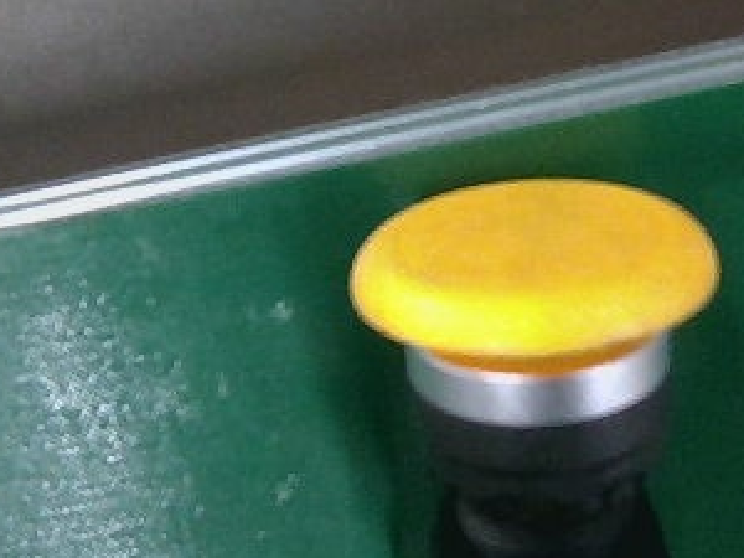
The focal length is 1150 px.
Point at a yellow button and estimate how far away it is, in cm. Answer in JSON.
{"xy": [551, 274], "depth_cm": 12.5}
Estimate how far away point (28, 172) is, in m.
0.213
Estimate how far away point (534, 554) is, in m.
0.136
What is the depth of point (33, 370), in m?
0.149
